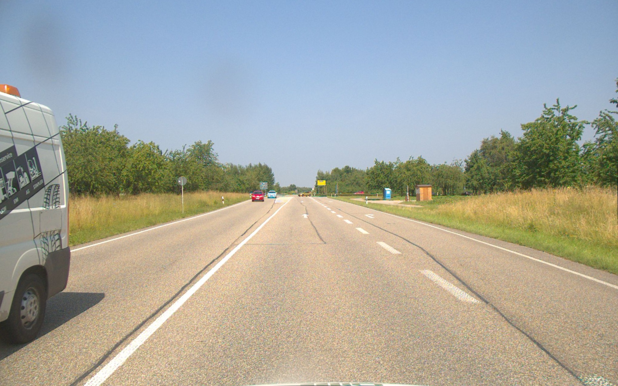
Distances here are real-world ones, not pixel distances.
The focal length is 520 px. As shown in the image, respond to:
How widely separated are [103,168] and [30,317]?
2541 mm

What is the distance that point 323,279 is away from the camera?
30.7ft

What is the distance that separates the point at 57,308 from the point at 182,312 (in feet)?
4.84

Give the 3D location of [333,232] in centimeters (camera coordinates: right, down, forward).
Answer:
(78, 158, 2053)

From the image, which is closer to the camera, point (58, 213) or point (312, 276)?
point (58, 213)

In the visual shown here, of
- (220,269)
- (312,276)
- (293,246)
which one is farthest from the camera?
(293,246)

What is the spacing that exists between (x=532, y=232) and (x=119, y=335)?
1425 centimetres

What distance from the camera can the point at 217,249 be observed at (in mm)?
14346

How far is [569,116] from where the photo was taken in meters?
42.7

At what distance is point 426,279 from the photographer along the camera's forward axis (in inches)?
367

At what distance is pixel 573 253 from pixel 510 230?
7.62m

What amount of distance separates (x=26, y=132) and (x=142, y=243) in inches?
448

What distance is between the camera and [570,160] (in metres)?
40.0

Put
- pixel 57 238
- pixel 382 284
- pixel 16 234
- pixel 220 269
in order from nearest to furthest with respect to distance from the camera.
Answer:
pixel 16 234
pixel 57 238
pixel 382 284
pixel 220 269

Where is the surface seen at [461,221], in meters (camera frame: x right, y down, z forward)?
(7.15, 1.46, 25.16)

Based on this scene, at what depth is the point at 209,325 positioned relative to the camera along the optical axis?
6.24 meters

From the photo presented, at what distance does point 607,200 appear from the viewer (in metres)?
18.0

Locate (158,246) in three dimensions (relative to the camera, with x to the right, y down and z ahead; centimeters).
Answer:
(-449, 156, 1504)

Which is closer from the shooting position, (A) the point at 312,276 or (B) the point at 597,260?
(A) the point at 312,276

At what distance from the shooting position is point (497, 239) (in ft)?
55.8

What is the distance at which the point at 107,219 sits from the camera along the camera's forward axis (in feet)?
24.3

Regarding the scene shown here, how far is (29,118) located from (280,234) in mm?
13909

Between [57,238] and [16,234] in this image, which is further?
[57,238]
